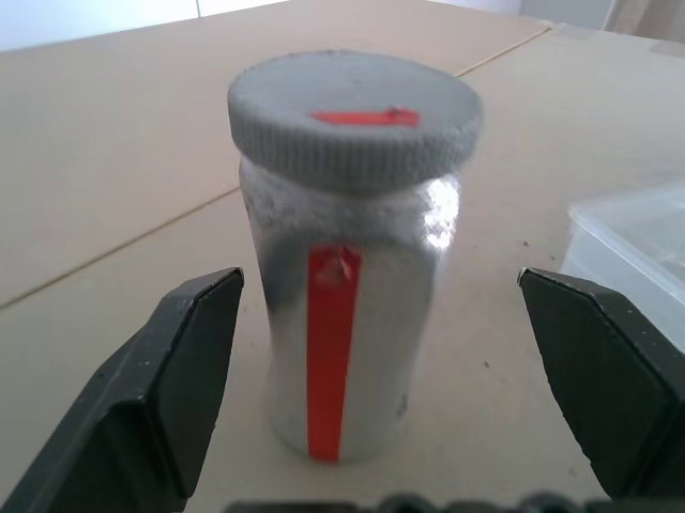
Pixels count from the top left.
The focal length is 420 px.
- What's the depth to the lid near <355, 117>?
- 6.5 cm.
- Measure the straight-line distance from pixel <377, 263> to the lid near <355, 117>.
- 2.5 cm.
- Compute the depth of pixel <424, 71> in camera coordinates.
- 7.4 cm.
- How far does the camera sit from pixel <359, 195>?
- 6.5 cm.
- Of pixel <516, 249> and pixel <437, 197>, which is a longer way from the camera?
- Pixel <516, 249>.
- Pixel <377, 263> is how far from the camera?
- 7.4 cm.
